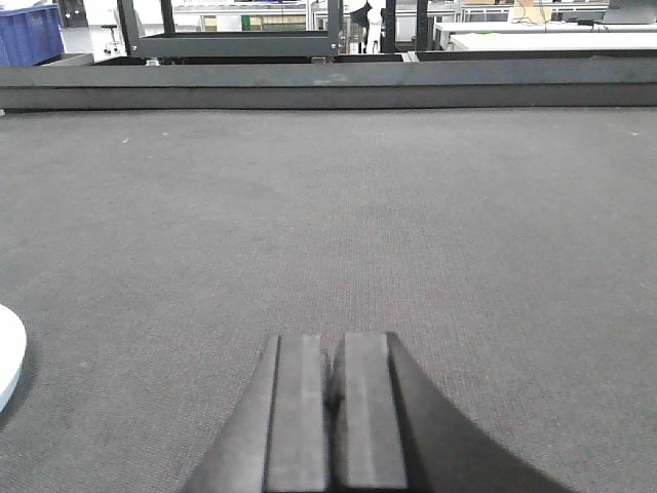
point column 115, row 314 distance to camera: 373 millimetres
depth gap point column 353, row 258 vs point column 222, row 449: 363 millimetres
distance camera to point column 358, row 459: 77 millimetres
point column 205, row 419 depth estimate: 285 millimetres
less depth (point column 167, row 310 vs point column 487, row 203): point column 167, row 310
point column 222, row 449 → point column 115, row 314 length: 327 millimetres
